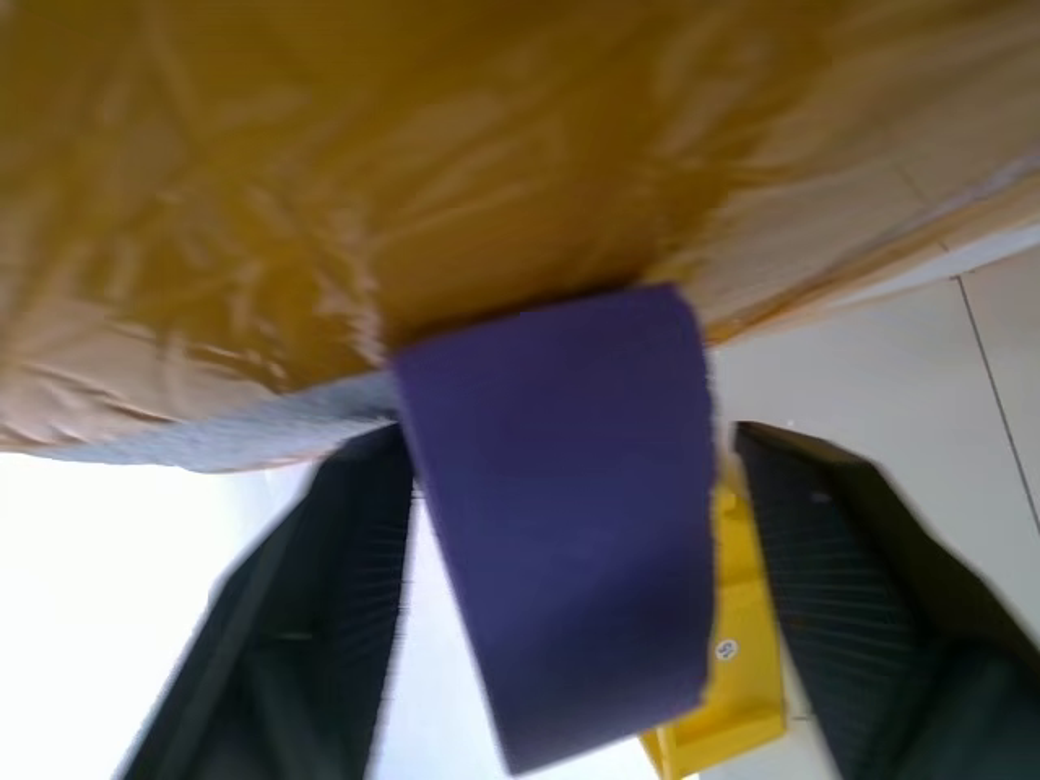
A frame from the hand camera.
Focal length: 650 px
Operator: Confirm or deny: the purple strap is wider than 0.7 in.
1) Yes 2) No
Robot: 1) Yes
